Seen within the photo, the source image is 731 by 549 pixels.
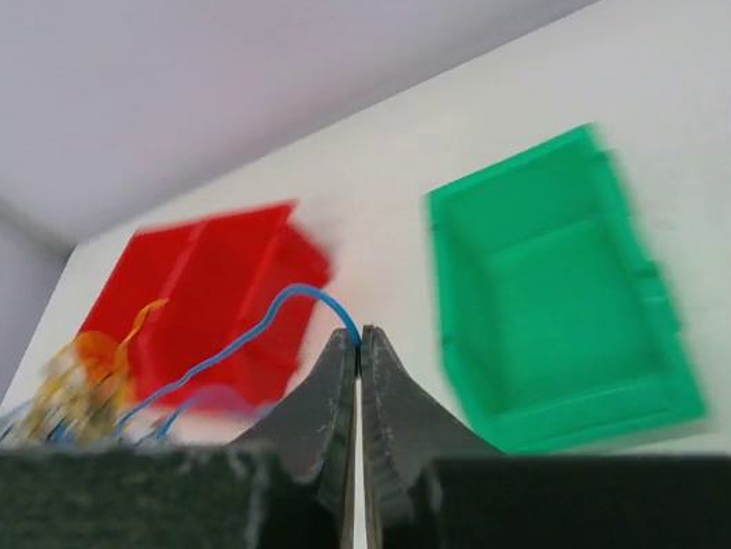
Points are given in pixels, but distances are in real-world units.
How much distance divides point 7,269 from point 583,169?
845 mm

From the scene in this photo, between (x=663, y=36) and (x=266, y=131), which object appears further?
(x=266, y=131)

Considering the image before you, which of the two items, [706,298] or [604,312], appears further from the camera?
[604,312]

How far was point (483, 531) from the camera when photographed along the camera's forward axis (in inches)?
1.21

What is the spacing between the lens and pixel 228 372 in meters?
0.495

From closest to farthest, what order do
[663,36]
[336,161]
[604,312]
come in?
[604,312] → [663,36] → [336,161]

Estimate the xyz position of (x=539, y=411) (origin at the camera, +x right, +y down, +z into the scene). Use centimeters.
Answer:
(9.5, 7.4, 32.3)

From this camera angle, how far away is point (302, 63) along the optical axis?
662 millimetres

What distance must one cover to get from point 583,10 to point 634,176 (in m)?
0.238

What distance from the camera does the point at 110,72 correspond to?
69.0 cm

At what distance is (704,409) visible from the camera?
0.293m

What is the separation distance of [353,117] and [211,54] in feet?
0.573

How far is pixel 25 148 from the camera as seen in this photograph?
79.8 cm

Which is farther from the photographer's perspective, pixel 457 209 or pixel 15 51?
pixel 15 51

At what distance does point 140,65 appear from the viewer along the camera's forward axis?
0.680m

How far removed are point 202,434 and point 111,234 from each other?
0.487m

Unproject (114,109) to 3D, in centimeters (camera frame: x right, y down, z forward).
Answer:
(-31.3, -20.6, 73.3)

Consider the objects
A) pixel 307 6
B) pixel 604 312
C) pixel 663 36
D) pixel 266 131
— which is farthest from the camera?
pixel 266 131

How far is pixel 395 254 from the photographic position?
0.528 meters

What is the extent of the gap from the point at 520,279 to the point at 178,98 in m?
0.489

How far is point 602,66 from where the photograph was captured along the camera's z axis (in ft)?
1.709

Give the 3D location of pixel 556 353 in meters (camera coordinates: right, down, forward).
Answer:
(0.125, 0.052, 0.388)

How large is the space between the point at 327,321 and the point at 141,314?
232 millimetres
